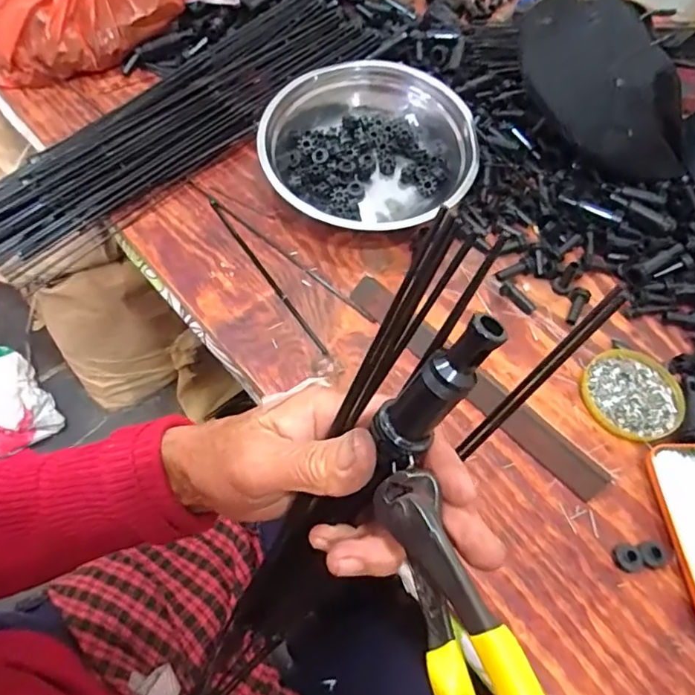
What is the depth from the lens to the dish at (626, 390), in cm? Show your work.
Edges: (581, 396), (684, 396)
True span across the line of sight: about 9.1 cm
Span in pixels = 684 - 581 = 103 px
Focal length: about 540 px
Depth = focal length * true span / span in pixels = 540 * 9.1 / 103 = 47.7 cm
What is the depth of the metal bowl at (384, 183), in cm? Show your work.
Edges: (256, 146), (479, 146)
True span across the line of sight: about 23.9 cm
Span in pixels = 479 - 256 = 223 px
Depth = focal length * true span / span in pixels = 540 * 23.9 / 223 = 57.9 cm
